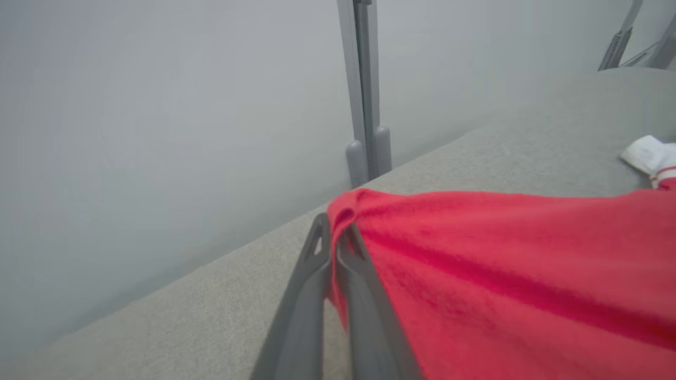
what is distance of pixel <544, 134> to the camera Roughly 27.4cm.
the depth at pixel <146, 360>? 16.6cm from the camera.
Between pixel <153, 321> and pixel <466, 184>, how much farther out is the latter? Estimated 4.6cm.
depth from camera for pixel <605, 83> About 34.7cm.
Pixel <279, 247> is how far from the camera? It's 22.2cm away.
